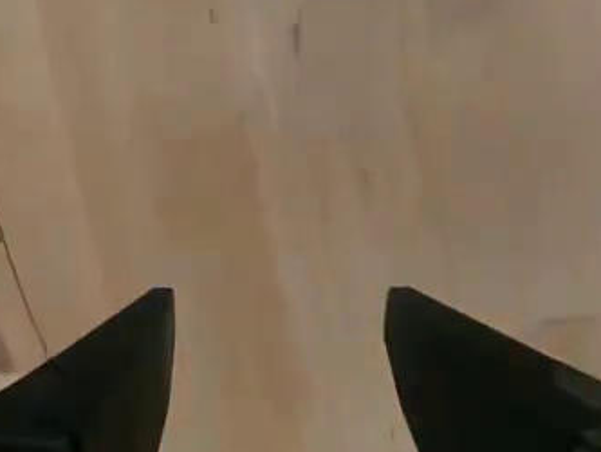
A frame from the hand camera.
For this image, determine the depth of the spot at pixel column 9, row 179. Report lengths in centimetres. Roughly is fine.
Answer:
That's 14cm.
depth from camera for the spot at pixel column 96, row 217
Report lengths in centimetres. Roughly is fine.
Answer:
It's roughly 14cm from the lens.
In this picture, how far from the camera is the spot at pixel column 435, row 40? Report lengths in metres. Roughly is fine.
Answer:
Around 0.13m.
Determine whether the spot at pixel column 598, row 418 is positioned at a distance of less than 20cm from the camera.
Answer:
yep
